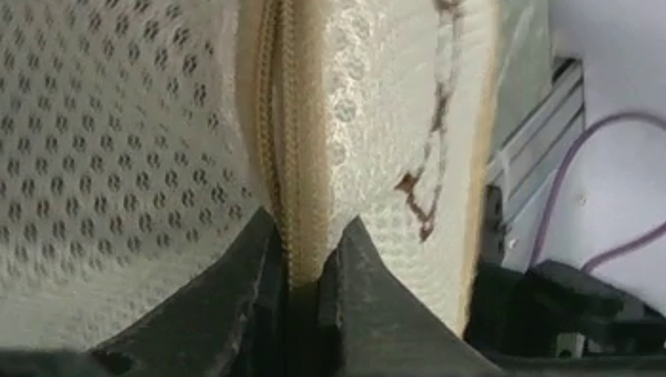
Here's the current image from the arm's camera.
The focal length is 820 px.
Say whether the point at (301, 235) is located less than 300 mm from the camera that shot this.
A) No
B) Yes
B)

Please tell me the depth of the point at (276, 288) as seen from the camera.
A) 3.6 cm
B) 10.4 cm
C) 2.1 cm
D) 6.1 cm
B)

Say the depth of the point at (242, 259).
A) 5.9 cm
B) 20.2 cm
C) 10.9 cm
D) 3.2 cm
C)

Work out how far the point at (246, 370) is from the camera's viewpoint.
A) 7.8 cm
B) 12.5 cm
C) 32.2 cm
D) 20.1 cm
A)

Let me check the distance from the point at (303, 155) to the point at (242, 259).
2.1 cm

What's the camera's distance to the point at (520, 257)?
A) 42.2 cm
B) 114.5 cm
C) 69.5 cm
C)

